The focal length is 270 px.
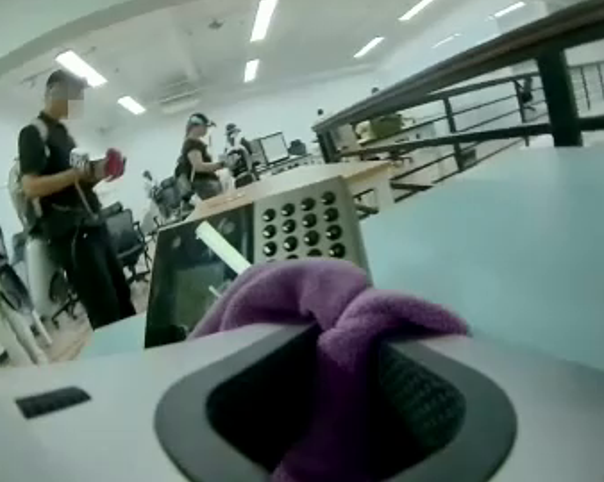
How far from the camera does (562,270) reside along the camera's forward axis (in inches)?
5.79

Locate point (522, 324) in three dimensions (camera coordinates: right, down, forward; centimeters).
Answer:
(12.9, 5.7, 13.2)

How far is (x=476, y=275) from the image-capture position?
19.2cm

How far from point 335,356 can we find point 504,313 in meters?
0.125

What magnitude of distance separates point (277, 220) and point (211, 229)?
0.049m

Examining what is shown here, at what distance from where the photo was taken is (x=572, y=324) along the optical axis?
111mm

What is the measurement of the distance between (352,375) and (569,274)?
0.573 ft

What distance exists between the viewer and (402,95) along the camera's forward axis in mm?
832

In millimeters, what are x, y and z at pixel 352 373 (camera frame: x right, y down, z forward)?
(18, 51, 100)

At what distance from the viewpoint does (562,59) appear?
31.4 cm

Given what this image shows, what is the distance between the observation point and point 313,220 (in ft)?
0.521

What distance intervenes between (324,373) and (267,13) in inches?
164.20

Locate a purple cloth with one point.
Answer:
[322,322]

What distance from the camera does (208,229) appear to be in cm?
18.4

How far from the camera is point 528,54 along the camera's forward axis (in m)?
0.369
